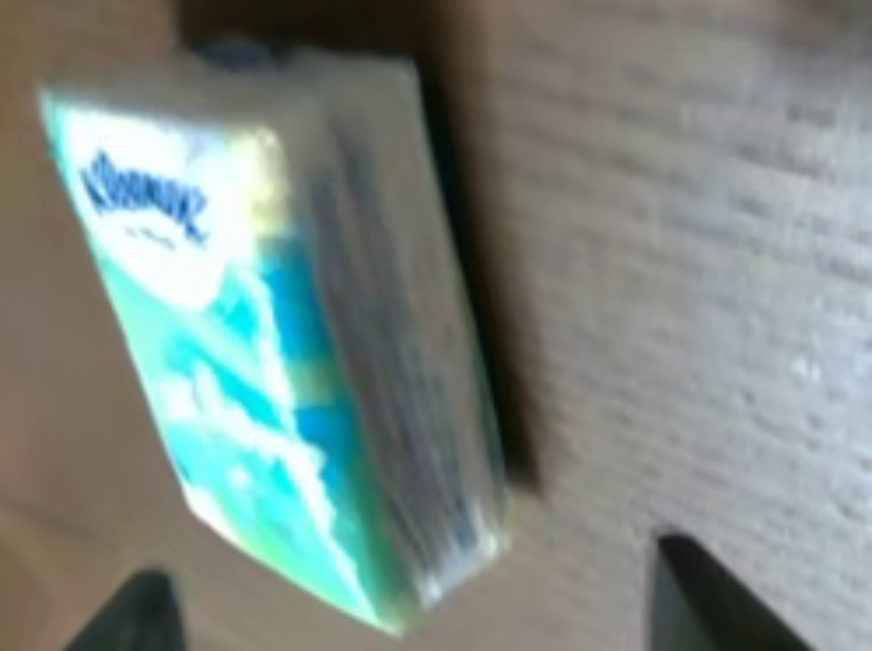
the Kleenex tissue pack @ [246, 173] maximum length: 7.2 centimeters
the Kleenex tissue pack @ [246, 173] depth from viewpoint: 12.1 centimeters
